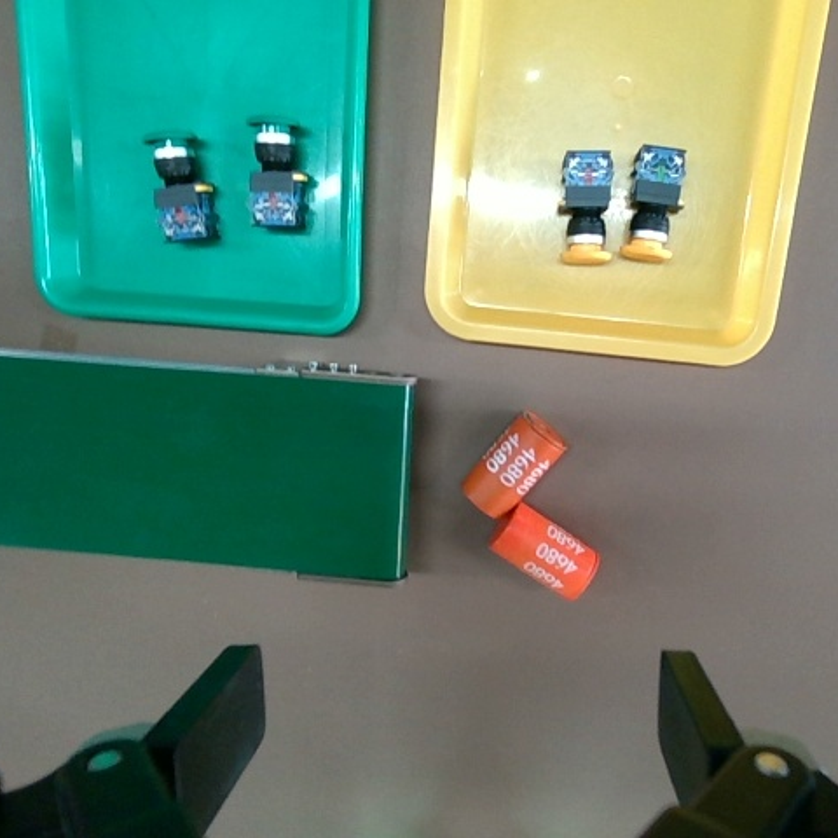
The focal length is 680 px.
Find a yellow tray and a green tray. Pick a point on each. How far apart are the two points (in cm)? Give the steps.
Yellow tray: pixel (704, 77), depth: about 49.6 cm
Green tray: pixel (117, 70), depth: about 51.0 cm
Offset in the image plane: about 44.3 cm
Depth offset = 51.0 - 49.6 = 1.4 cm
Distance = sqrt(offset in the image plane^2 + depth offset^2) = sqrt(44.3^2 + 1.4^2) = 44.3 cm
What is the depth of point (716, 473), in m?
0.558
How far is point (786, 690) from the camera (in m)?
0.595
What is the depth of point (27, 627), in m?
0.603
